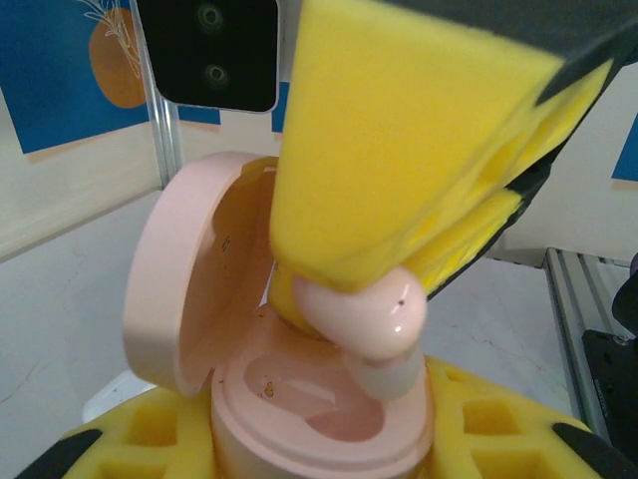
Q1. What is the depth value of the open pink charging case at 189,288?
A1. 0.053 m

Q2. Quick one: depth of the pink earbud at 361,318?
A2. 0.051 m

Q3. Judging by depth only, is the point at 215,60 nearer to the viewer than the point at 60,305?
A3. Yes

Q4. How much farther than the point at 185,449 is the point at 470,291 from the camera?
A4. 0.458 m

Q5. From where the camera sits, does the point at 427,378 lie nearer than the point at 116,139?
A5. Yes

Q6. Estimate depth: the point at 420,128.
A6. 0.046 m

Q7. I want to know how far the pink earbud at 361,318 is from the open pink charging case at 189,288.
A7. 0.023 m

